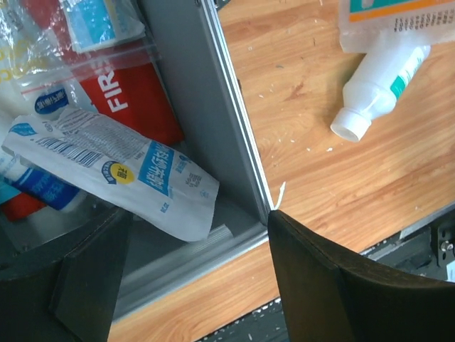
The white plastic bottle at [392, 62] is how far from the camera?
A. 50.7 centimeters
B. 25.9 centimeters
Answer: B
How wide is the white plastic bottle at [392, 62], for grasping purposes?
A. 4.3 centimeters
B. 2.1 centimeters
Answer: A
